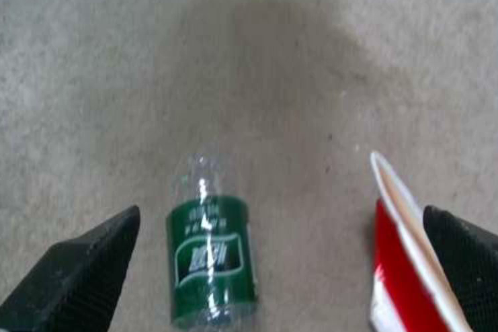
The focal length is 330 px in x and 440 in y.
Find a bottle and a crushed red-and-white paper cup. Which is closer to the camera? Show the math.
Bottle: pixel (214, 289), depth ≈ 20.4 cm
Crushed red-and-white paper cup: pixel (418, 320), depth ≈ 23.4 cm
Comparison: 20.4 < 23.4
Closer: bottle
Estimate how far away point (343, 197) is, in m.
0.280
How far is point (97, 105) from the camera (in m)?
0.290
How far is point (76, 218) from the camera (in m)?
0.250
